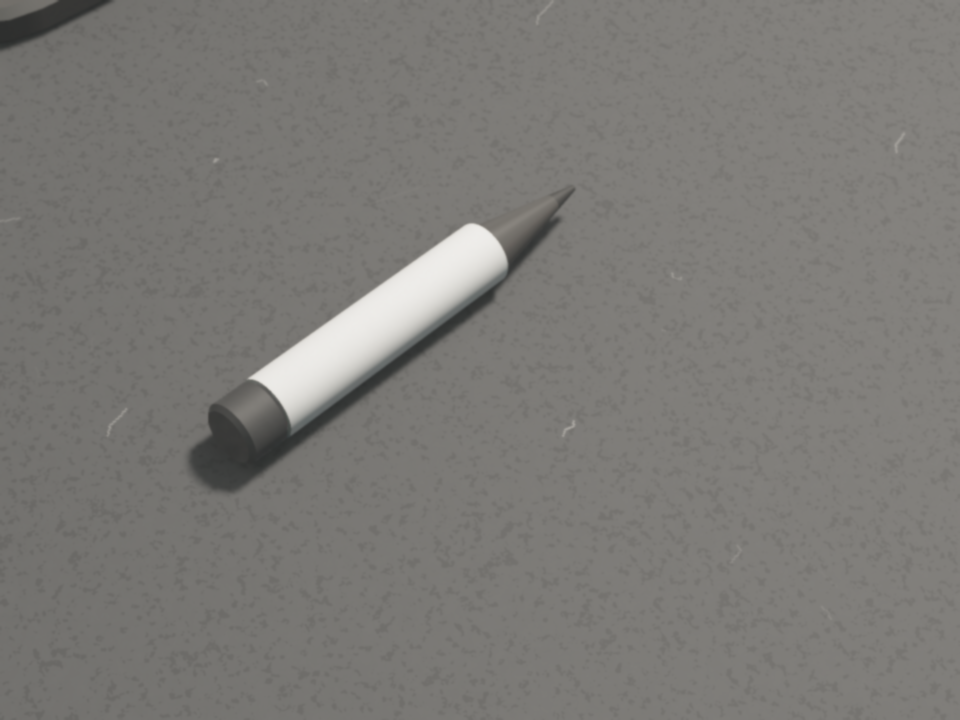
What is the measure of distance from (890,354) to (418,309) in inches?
3.89

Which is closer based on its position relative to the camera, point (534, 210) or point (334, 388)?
point (334, 388)

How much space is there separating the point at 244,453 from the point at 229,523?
0.013 metres

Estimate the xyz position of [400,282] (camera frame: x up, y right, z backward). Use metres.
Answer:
(0.015, -0.016, -0.373)

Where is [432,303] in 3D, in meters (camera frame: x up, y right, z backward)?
(0.011, -0.009, -0.373)

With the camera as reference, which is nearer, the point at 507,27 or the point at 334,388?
the point at 334,388

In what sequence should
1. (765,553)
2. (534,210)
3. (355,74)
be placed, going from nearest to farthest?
(765,553) → (534,210) → (355,74)

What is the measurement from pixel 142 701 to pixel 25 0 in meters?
0.176

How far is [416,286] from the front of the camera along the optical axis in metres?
0.373

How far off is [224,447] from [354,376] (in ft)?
0.093

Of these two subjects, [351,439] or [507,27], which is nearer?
[351,439]

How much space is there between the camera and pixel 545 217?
0.395m

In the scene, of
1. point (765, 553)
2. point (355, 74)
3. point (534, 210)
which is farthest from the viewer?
point (355, 74)

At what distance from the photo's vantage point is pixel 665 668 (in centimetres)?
33.7

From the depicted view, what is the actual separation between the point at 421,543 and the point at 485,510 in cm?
1.4

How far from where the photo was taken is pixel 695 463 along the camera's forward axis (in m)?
0.367

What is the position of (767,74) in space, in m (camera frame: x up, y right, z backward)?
(0.067, 0.067, -0.443)

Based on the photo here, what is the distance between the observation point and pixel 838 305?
1.304ft

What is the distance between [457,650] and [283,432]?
54mm

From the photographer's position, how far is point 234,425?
1.145 feet

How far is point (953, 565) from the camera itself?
14.05 inches

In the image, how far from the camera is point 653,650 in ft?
1.114

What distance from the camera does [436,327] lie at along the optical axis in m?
0.378
